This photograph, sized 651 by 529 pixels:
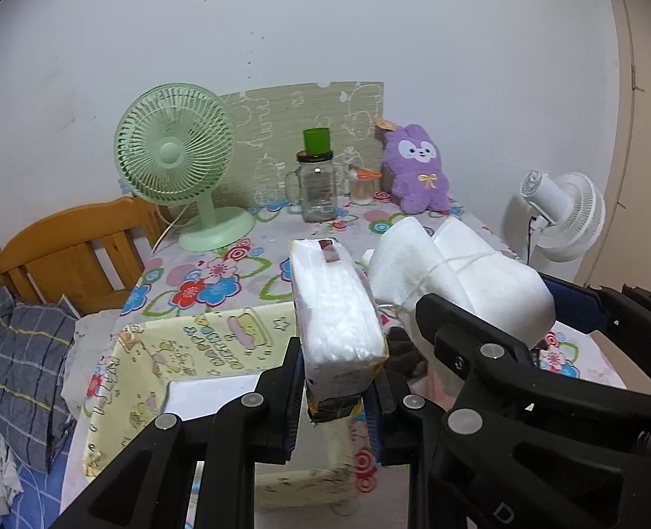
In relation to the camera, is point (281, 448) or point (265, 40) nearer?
point (281, 448)

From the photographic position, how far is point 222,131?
401 millimetres

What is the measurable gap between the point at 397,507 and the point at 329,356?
0.686ft

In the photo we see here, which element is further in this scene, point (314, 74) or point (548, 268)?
point (548, 268)

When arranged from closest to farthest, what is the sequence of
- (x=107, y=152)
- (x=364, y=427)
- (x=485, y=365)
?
(x=485, y=365)
(x=364, y=427)
(x=107, y=152)

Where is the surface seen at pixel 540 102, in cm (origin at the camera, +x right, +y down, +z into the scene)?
(65.8, -50.8, 58.5)

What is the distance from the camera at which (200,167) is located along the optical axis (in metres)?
0.412

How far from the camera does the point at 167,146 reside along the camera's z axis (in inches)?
14.32

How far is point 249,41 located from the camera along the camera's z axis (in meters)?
0.464

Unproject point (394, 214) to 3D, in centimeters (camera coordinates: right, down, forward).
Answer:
(14.8, -10.8, 59.3)

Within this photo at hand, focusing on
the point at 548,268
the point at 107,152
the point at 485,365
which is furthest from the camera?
the point at 548,268

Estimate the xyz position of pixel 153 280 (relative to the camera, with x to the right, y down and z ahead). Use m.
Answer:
(-0.316, 0.027, 0.458)

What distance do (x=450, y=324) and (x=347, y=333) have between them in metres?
0.040

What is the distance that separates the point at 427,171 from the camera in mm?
567

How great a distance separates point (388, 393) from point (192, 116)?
0.449 m

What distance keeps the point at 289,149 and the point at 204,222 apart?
258 millimetres

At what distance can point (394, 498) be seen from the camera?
0.572ft

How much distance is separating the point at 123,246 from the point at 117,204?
13.0cm

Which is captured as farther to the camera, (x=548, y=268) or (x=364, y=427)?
(x=548, y=268)

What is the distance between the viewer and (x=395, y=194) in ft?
1.973

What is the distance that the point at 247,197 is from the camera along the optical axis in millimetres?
675

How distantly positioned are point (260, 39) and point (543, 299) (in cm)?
66.7

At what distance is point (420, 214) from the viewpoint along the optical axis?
1.932ft
